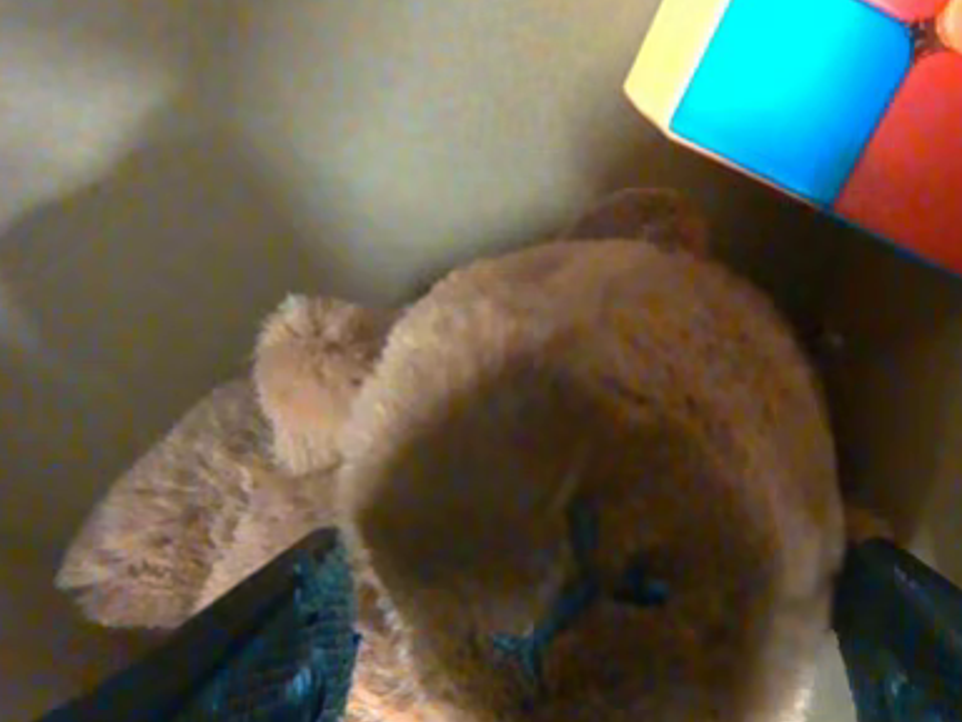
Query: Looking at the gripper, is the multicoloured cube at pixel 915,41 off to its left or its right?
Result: Right
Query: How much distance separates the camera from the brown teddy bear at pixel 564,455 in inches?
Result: 3.2 inches
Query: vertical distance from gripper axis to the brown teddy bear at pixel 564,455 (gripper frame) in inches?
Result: Up: 0.8 inches
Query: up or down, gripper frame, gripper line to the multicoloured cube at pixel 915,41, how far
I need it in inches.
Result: Up: 2.2 inches
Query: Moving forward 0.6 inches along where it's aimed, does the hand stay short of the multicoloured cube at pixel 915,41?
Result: Yes
